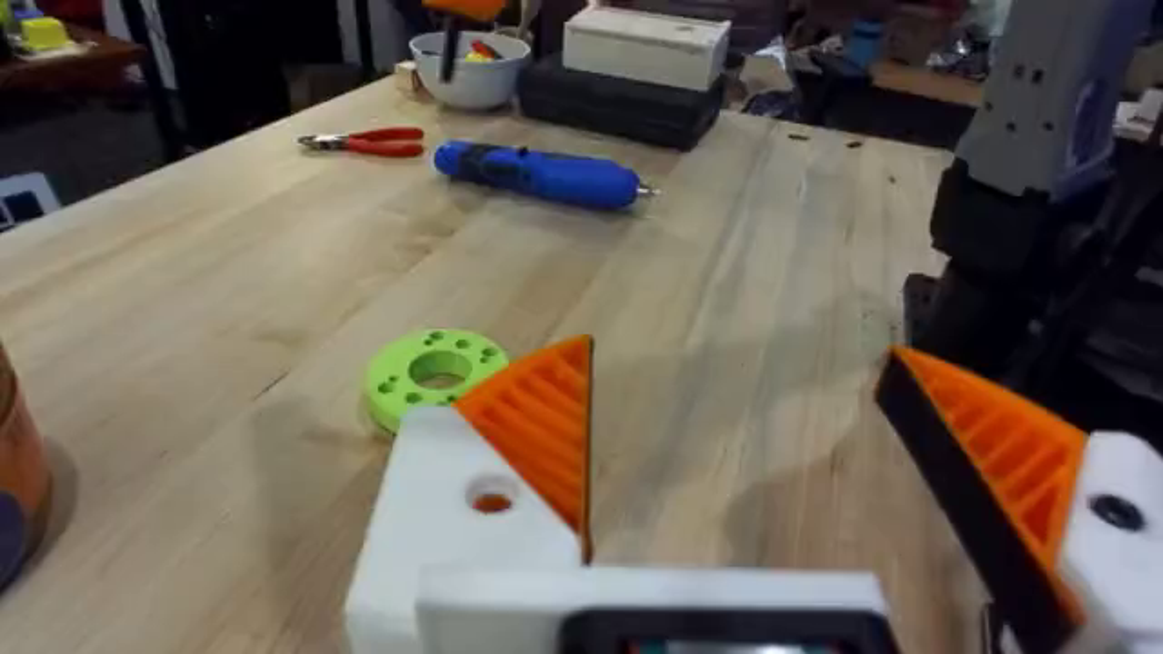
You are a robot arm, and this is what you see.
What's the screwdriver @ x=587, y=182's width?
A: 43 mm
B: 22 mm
A
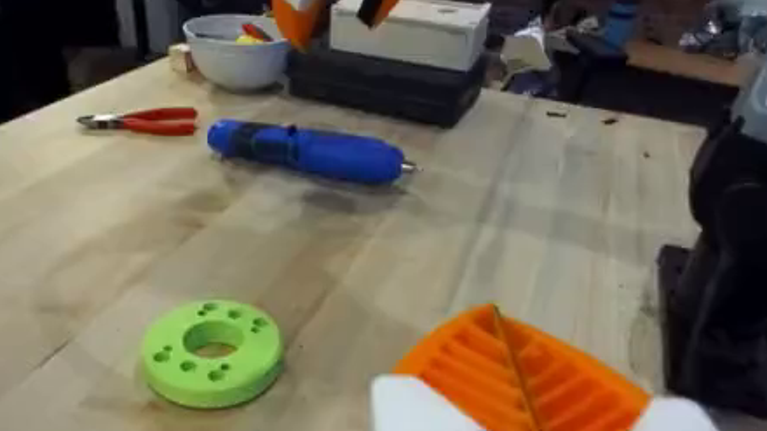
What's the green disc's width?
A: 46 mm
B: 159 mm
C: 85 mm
C
